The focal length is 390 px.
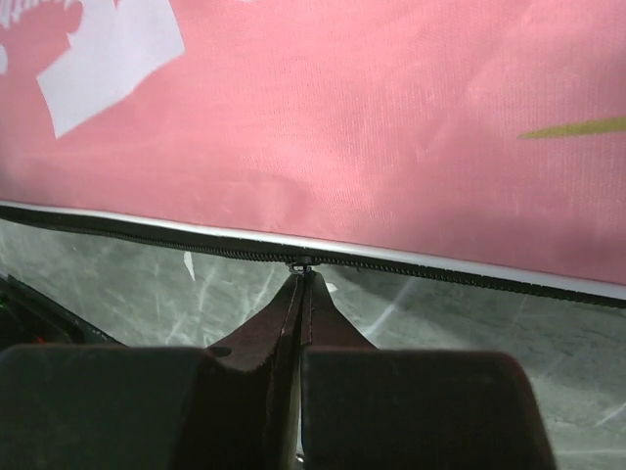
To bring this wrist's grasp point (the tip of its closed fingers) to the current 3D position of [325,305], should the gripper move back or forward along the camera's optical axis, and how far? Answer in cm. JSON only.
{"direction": "back", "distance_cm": 4.3}

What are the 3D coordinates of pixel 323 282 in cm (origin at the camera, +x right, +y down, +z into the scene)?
(0.1, 1.7, 13.2)

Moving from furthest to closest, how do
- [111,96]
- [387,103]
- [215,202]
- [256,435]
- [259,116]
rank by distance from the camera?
[111,96]
[215,202]
[259,116]
[387,103]
[256,435]

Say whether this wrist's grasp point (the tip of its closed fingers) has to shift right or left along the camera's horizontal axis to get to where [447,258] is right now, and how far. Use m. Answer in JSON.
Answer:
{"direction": "right", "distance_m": 0.045}

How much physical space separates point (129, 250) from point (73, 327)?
160mm

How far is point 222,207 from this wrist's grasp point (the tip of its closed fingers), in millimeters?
51

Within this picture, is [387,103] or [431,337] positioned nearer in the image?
[387,103]

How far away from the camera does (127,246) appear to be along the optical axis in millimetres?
237

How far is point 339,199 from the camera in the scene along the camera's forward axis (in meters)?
0.136

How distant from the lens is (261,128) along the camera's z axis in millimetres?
148

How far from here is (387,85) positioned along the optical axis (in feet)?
0.390

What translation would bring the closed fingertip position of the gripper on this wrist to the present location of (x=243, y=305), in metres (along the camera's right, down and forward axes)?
(-0.035, 0.020, 0.053)

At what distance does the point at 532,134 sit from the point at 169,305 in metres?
0.218

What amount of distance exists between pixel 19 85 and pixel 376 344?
9.84 inches

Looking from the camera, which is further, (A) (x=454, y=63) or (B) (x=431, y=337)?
(B) (x=431, y=337)

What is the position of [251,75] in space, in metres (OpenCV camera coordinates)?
(-0.026, -0.060, 0.145)

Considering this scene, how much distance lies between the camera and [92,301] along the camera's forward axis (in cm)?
30.1

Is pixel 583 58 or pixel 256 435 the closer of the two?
pixel 256 435

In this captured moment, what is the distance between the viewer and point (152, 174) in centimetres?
18.7

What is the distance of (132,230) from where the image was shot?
19.1cm

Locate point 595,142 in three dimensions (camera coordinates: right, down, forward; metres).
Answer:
(0.069, -0.023, 0.095)

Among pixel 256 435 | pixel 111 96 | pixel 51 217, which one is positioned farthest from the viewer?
pixel 51 217

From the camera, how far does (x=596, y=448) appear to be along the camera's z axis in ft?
0.434

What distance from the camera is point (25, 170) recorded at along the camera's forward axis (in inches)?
9.48

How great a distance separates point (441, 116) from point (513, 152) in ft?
0.074

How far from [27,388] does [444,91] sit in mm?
112

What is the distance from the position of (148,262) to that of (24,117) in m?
0.116
